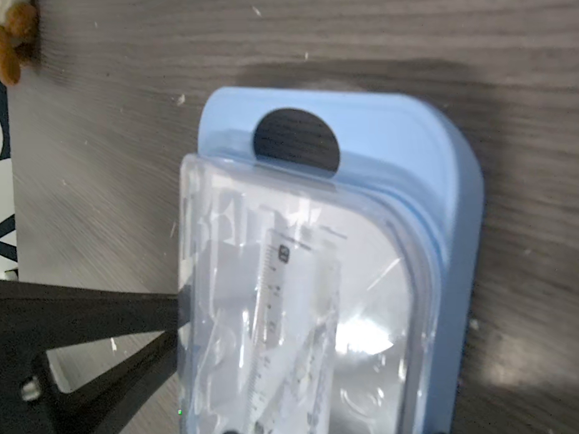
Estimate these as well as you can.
Question: distance from the spot at pixel 236,403 to the blue tray at 448,236?
Answer: 85 millimetres.

Question: Nearer to camera: the spot at pixel 241,192, or the blue tray at 448,236?
Answer: The blue tray at 448,236.

Question: what's the gap in depth from the spot at pixel 488,123 to the spot at pixel 235,391
Answer: 46 millimetres.

Question: Is the spot at pixel 78,427 more distant from the camera than 300 millimetres?
Answer: No.

Question: What's the z-distance of the spot at pixel 238,362 from the camera?
Answer: 130 millimetres.

